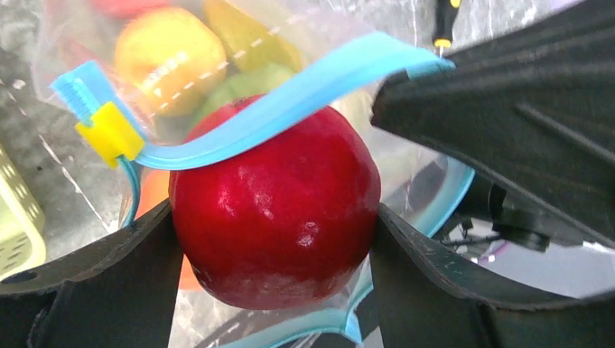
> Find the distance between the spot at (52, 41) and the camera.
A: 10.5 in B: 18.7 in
A
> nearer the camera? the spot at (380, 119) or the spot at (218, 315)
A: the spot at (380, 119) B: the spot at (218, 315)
A
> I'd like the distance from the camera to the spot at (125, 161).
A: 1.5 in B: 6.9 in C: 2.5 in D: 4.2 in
D
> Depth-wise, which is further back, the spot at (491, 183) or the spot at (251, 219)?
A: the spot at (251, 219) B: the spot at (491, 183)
B
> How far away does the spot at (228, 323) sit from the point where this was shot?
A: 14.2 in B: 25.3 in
A
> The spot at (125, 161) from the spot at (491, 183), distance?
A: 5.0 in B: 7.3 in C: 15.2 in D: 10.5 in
C
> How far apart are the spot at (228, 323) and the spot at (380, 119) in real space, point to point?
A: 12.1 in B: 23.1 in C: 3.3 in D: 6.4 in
A
